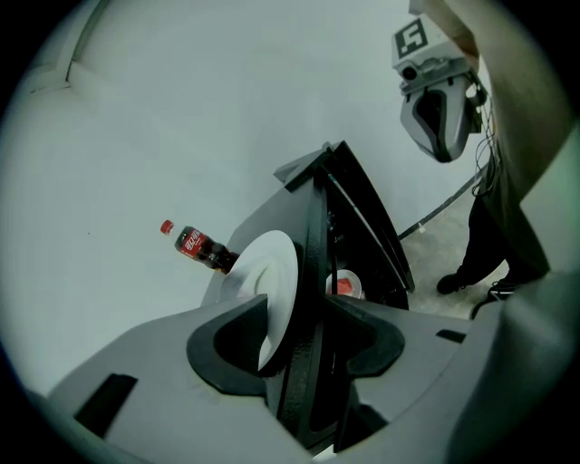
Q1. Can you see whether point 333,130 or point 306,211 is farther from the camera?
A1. point 333,130

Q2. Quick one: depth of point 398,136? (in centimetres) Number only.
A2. 46.3

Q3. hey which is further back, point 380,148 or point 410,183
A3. point 410,183

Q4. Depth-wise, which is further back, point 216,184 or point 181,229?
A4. point 216,184

